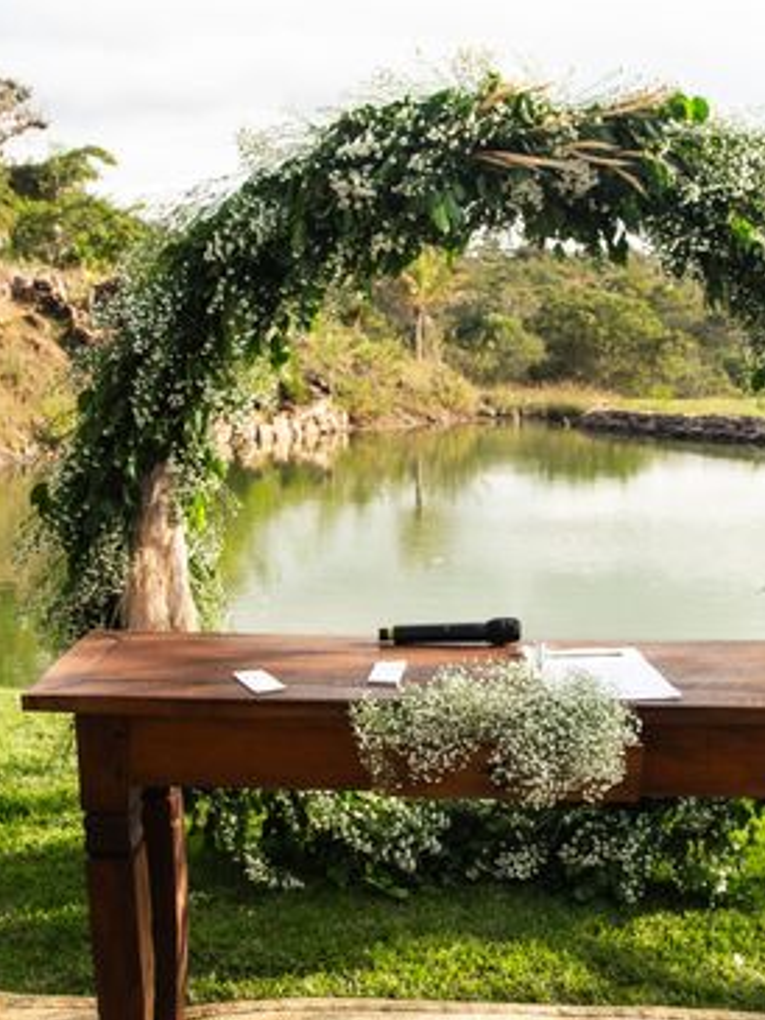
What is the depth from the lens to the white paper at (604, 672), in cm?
310.4
